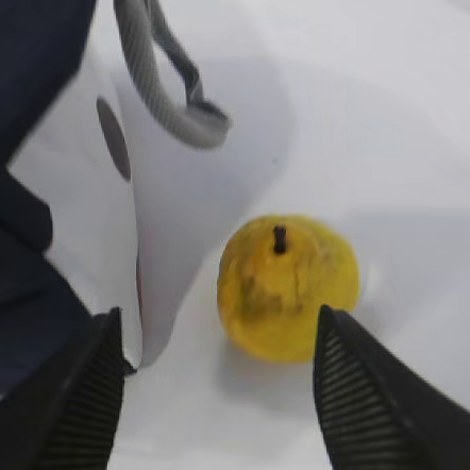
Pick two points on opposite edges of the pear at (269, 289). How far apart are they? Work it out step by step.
Actual size ≈ 6.8 cm
Opposite edges: (217, 289), (359, 289)
Apparent size = 359 − 217 = 142 px
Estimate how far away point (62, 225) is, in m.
0.185
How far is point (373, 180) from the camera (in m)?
0.351
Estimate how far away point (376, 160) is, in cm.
36.3
